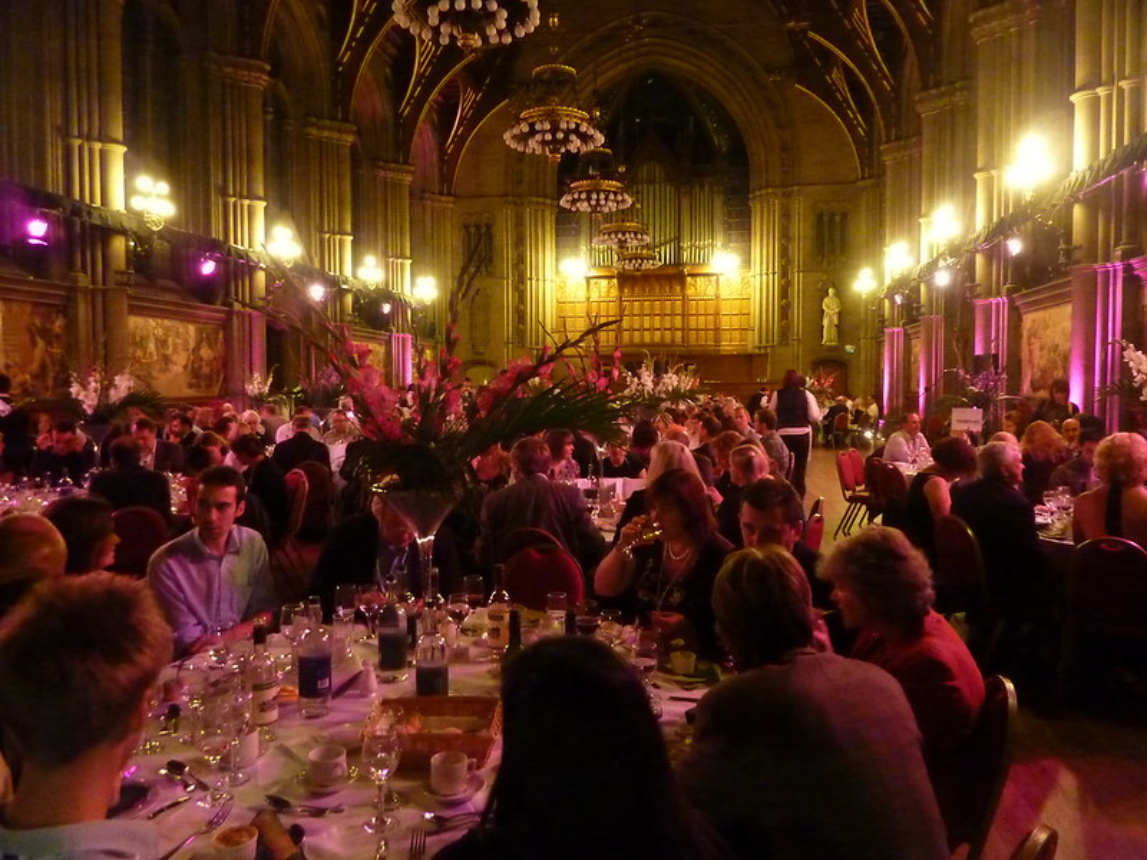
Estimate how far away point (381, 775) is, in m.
1.93
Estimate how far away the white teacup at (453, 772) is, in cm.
198.1
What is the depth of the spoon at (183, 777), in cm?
209.8
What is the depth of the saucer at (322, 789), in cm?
204.7
